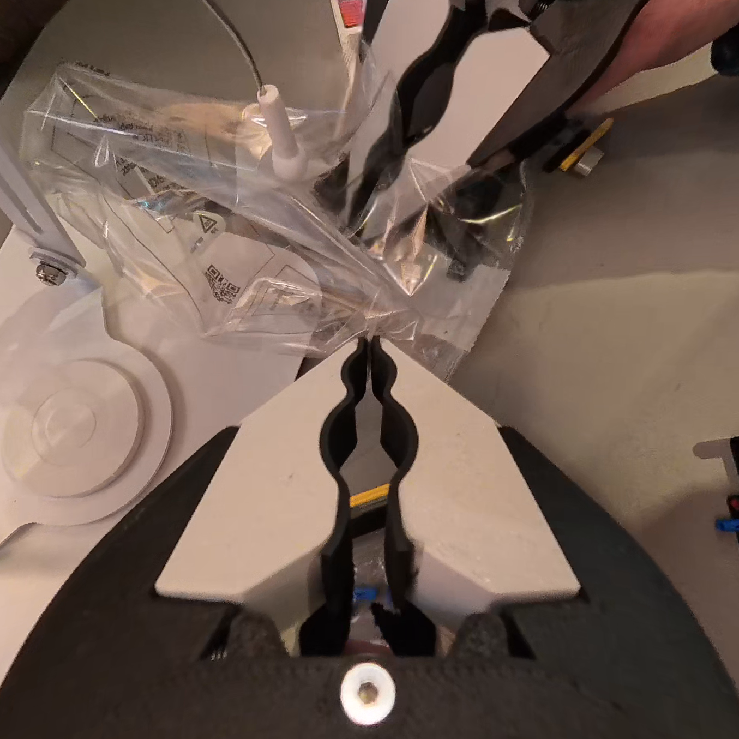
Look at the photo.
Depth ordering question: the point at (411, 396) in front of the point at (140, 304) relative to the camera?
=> Yes.
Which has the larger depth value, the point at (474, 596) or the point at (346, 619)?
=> point at (346, 619)
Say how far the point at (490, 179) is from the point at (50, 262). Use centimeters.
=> 19.8
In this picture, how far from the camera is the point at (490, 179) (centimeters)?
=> 20.3
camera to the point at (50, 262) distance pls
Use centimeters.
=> 19.6
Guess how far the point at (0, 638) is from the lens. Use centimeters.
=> 17.8
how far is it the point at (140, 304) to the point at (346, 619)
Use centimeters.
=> 17.5
